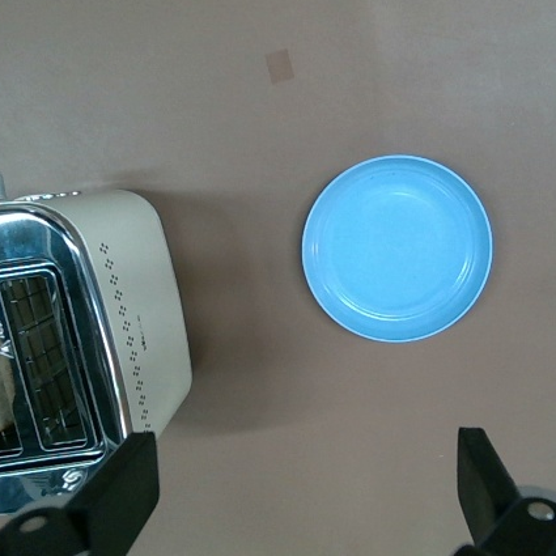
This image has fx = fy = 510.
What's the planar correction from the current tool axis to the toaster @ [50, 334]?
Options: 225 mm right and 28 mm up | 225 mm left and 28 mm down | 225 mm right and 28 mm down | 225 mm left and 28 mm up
225 mm left and 28 mm down
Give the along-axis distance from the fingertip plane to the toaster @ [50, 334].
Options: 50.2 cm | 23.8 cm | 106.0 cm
23.8 cm
